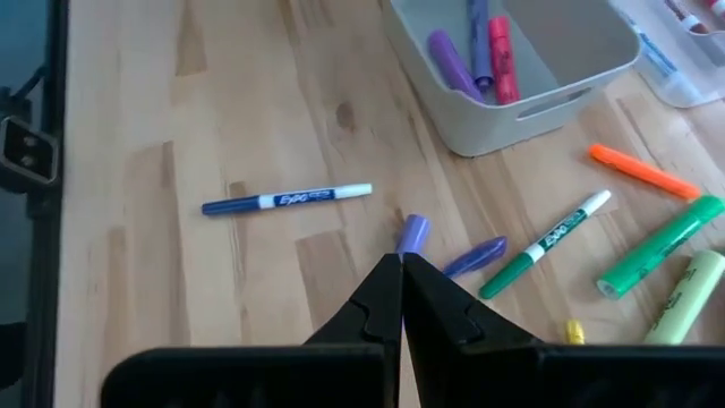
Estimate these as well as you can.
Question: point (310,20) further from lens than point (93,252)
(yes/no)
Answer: Yes.

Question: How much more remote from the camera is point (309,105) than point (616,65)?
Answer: 6.9 centimeters.

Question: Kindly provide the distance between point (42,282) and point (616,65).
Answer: 46.8 centimeters.

